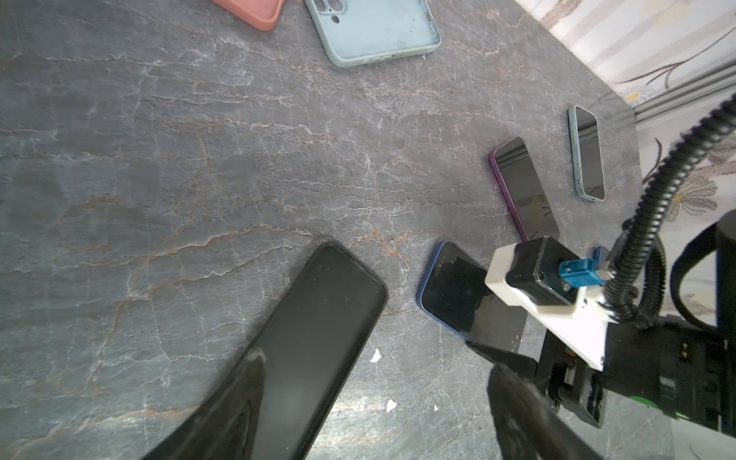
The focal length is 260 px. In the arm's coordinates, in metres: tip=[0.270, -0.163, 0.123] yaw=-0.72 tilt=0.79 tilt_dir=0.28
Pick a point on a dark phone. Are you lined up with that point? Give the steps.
Dark phone: pixel (456, 298)
Spot straight below the gripper: (300, 325)
Gap right in the picture ≈ 0.153 m
Gap up in the picture ≈ 0.012 m
Picture right, in the arm's axes = (cos(yaw), sin(yaw)) = (cos(-0.72), sin(-0.72)) = (0.752, -0.659)
Picture up, in the arm's axes = (-sin(yaw), cos(yaw)) = (0.659, 0.752)
Move = gap right × picture right + gap up × picture up = 0.153 × (0.752, -0.659) + 0.012 × (0.659, 0.752) = (0.123, -0.092) m
Goal = tip + move = (0.270, -0.163) + (0.123, -0.092) = (0.393, -0.255) m
Length of the move = √(0.123² + (-0.092)²) = 0.154 m
Lined up (within 0.02 m)? 0.154 ≥ 0.02, so no
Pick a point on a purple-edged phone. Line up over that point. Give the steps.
Purple-edged phone: pixel (512, 165)
Spot straight below the gripper: (300, 325)
Gap right in the picture ≈ 0.254 m
Gap up in the picture ≈ 0.162 m
Picture right, in the arm's axes = (cos(yaw), sin(yaw)) = (cos(-0.72), sin(-0.72)) = (0.752, -0.659)
Picture up, in the arm's axes = (-sin(yaw), cos(yaw)) = (0.659, 0.752)
Move = gap right × picture right + gap up × picture up = 0.254 × (0.752, -0.659) + 0.162 × (0.659, 0.752) = (0.298, -0.046) m
Goal = tip + move = (0.270, -0.163) + (0.298, -0.046) = (0.568, -0.209) m
Length of the move = √(0.298² + (-0.046)²) = 0.302 m
Lined up before moving (within 0.02 m)? 0.302 ≥ 0.02, so no
